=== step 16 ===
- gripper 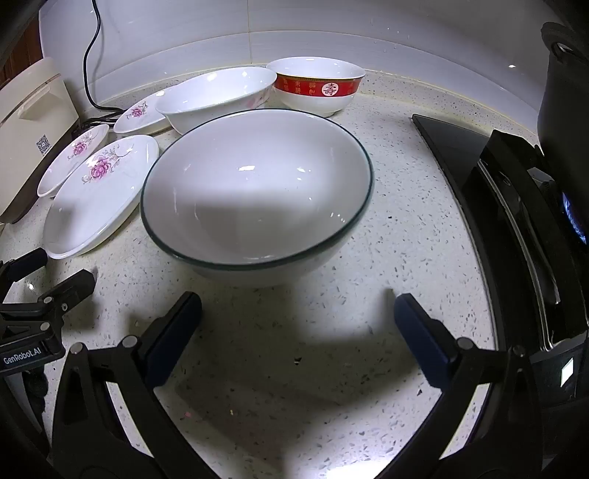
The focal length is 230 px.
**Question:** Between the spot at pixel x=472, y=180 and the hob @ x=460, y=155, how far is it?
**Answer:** roughly 4.3 centimetres

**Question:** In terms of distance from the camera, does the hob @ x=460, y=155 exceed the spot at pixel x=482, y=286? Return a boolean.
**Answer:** true

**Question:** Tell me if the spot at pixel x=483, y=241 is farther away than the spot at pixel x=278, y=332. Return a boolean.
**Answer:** true

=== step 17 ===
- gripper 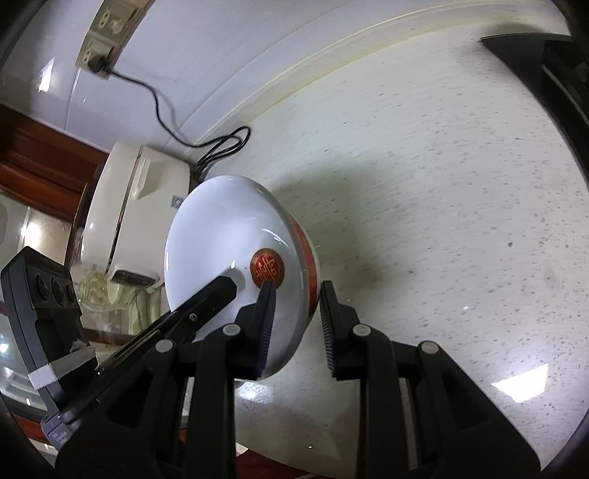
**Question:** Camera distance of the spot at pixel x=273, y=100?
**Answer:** roughly 35.8 centimetres

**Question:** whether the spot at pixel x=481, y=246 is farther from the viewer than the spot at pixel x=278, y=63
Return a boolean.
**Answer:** false

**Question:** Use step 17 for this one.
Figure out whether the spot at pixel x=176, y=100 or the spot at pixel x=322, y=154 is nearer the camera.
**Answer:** the spot at pixel x=322, y=154

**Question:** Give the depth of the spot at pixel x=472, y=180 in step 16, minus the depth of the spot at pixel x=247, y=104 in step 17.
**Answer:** -19.4 centimetres

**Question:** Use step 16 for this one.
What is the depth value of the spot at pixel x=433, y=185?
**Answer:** roughly 16.9 centimetres

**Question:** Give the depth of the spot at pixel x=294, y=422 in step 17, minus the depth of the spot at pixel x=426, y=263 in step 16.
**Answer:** 6.3 centimetres

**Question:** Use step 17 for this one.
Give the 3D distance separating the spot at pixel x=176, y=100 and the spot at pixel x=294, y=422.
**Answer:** roughly 53.5 centimetres

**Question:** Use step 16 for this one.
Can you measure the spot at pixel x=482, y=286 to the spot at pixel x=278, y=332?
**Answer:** roughly 13.8 centimetres

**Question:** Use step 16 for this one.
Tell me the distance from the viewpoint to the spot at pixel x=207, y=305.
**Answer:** roughly 11.1 centimetres

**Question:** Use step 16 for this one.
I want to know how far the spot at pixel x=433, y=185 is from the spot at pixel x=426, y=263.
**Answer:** roughly 8.2 centimetres

